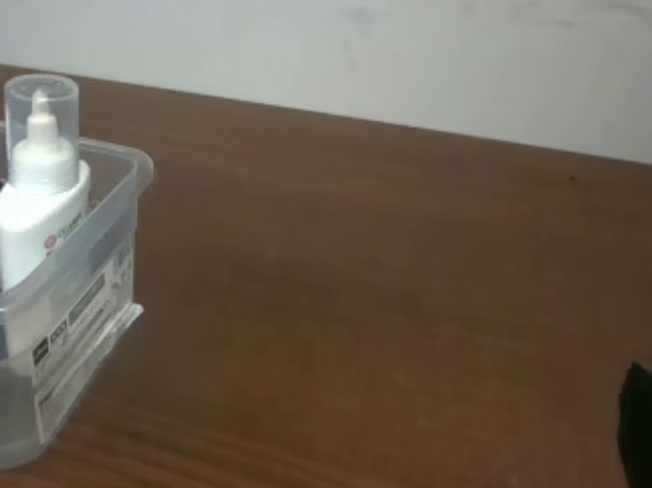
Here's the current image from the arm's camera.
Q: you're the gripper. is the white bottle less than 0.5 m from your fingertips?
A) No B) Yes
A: B) Yes
